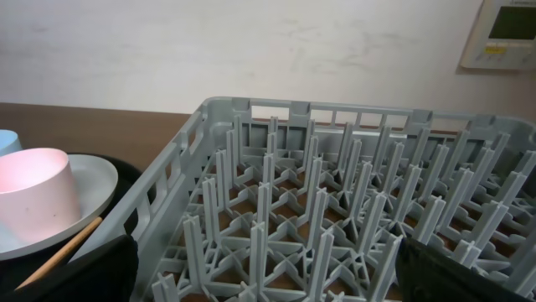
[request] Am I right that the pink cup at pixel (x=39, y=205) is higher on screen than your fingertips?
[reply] yes
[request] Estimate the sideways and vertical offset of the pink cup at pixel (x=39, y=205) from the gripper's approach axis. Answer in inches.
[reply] left 9.1 in and down 3.7 in
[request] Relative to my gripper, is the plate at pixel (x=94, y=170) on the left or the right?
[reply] left
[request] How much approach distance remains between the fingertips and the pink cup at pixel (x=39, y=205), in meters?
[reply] roughly 0.152 m
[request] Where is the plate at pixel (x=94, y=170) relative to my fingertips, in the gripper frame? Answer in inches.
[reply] left 10.1 in, down 4.8 in and forward 10.9 in
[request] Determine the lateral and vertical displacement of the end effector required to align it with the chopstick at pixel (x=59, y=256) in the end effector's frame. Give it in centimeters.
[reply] left 20.8 cm and down 13.7 cm
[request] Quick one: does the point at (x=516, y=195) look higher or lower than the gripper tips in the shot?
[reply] higher
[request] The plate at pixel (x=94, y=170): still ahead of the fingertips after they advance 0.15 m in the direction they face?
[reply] yes
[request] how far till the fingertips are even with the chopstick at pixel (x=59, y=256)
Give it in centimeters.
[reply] roughly 12.8 cm
